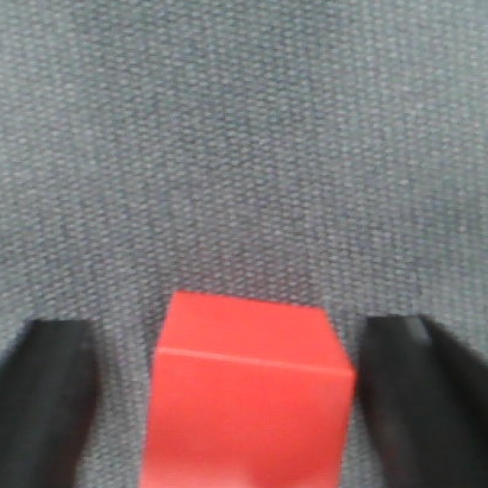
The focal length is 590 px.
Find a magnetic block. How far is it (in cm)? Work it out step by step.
Position in the image: (252, 385)
Edge pixels: (151, 394), (347, 417)
Size in the image = √((347 - 151)² + (417 - 394)²) = 197 px
Real size ≈ 3.2 cm
Distance = focal length × real size / size in the image = 590 × 3.2 / 197 = 9.6 cm
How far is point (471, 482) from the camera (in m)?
0.070
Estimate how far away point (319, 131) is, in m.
0.121
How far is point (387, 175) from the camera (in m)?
0.122
